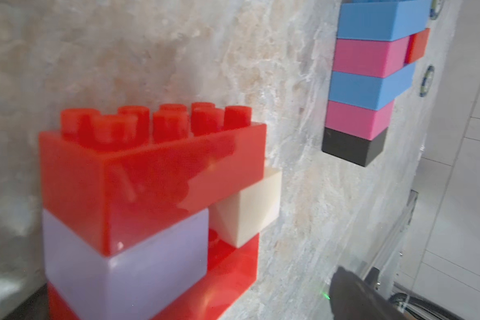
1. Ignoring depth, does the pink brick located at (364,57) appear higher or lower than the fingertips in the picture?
In the picture, the pink brick located at (364,57) appears higher than the fingertips.
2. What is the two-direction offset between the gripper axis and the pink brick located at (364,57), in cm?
The alignment correction needed for the pink brick located at (364,57) in gripper coordinates is 9.6 cm to the right and 4.8 cm up.
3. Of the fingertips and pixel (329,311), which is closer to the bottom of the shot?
Pixel (329,311) is closer to the bottom edge than the fingertips.
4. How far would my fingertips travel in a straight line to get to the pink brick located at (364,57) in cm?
The distance separating the pink brick located at (364,57) from the fingertips is 14.8 cm.
